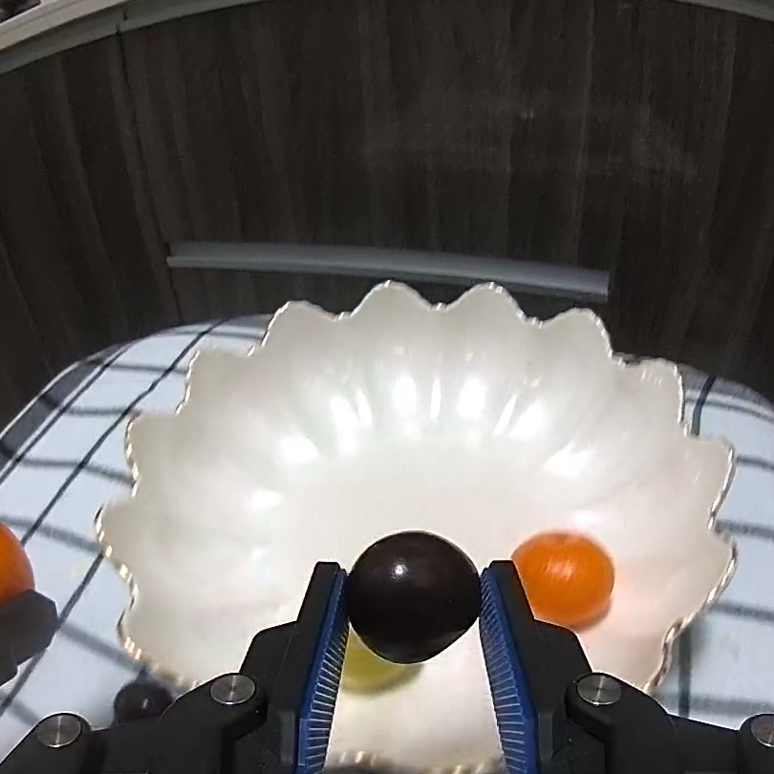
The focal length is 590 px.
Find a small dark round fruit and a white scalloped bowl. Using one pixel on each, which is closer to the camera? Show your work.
Small dark round fruit: at (413, 591), depth: about 11.1 cm
White scalloped bowl: at (477, 423), depth: about 34.9 cm
Depths: 11.1 < 34.9
Closer to the camera: small dark round fruit
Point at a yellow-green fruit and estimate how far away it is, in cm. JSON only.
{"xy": [365, 674], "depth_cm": 21.7}
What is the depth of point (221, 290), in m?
0.769
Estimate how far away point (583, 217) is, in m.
0.578
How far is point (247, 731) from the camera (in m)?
0.072
